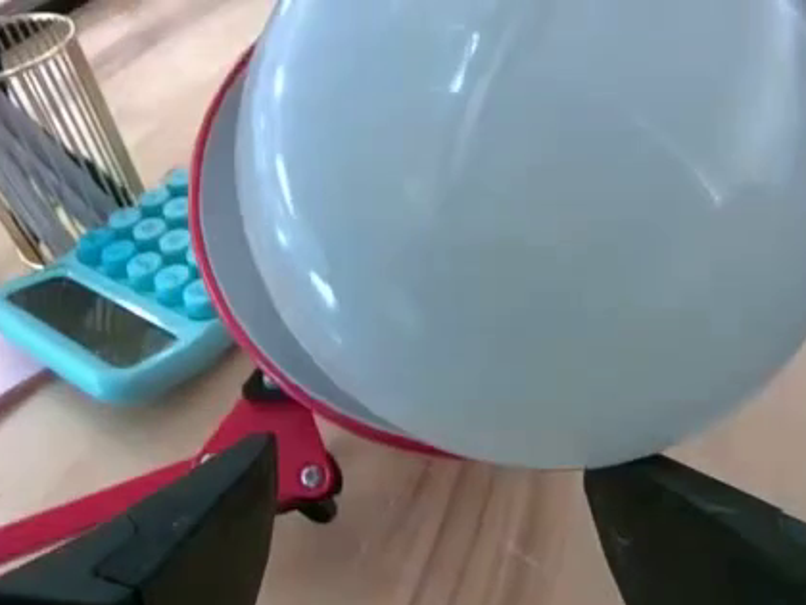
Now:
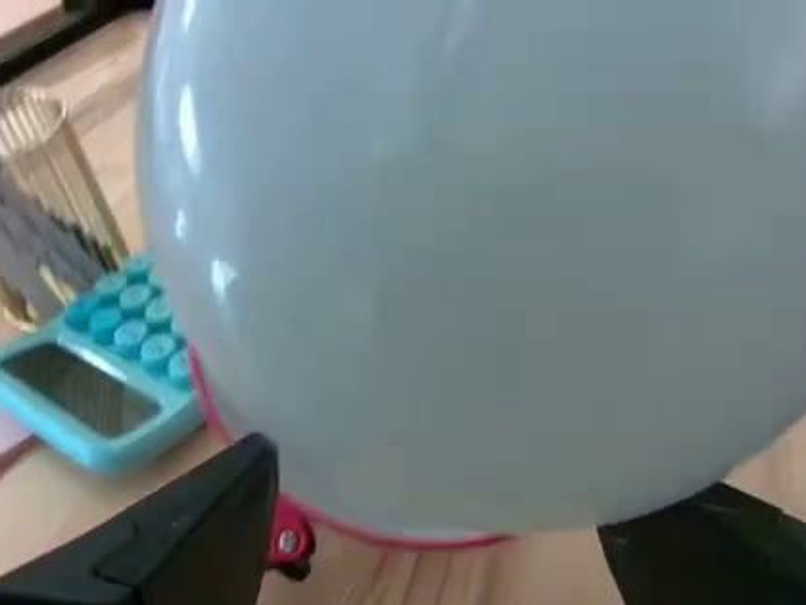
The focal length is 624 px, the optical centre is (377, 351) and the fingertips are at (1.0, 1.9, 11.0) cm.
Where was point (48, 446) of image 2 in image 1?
[61, 379]
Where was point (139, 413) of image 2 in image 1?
[153, 344]
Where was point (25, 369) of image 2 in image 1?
[37, 304]
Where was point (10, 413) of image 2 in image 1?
[22, 348]
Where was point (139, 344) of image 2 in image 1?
[152, 275]
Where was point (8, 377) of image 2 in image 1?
[19, 312]
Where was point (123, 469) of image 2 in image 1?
[135, 399]
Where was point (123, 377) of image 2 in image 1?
[137, 308]
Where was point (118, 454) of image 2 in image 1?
[130, 385]
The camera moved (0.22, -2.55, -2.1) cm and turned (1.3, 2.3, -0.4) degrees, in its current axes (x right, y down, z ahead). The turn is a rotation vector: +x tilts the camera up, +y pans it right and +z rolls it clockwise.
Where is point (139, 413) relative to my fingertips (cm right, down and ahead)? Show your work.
In image 1: (153, 344)
Lens distortion: small
Without the rotation = (153, 344) rotated by (-1.3, -2.3, 0.4) degrees = (124, 356)
Shift in y = 356 - 413 = -57 px
Pixels from centre = 356 - 351 = 5 px
Depth = (focal length * move down - pixels from centre * move ahead) / shift = (624 * (-2.55) - 5 * (-2.1)) / (-57) = (-1591.2 - (-10.5)) / (-57) = -1580.7 / (-57) = 27.7 cm
Right of the camera = (x - centre x) * depth / focal length = (139 - 377) * 27.7 / 624 = -10.6 cm
Down from the camera = (y - centre y) * depth / focal length = (413 - 351) * 27.7 / 624 = 2.8 cm
Offset = (right, down, depth) - fingertips = (-10.6, 2.8, 27.7) - (1.0, 1.9, 11.0) = (-11.6, 0.9, 16.7) cm
Between the fingers? no
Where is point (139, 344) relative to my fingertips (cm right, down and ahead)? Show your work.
In image 1: (152, 275)
Lens distortion: small
Without the rotation = (152, 275) rotated by (-1.3, -2.3, 0.4) degrees = (124, 287)
Shift in y = 287 - 344 = -57 px
Pixels from centre = 287 - 351 = -64 px
Depth = (focal length * move down - pixels from centre * move ahead) / shift = (624 * (-2.55) - (-64) * (-2.1)) / (-57) = (-1591.2 - 134.4) / (-57) = -1725.6 / (-57) = 30.3 cm
Right of the camera = (x - centre x) * depth / focal length = (139 - 377) * 30.3 / 624 = -11.6 cm
Down from the camera = (y - centre y) * depth / focal length = (344 - 351) * 30.3 / 624 = -0.3 cm
Offset = (right, down, depth) - fingertips = (-11.6, -0.3, 30.3) - (1.0, 1.9, 11.0) = (-12.6, -2.2, 19.3) cm
Between the fingers? no
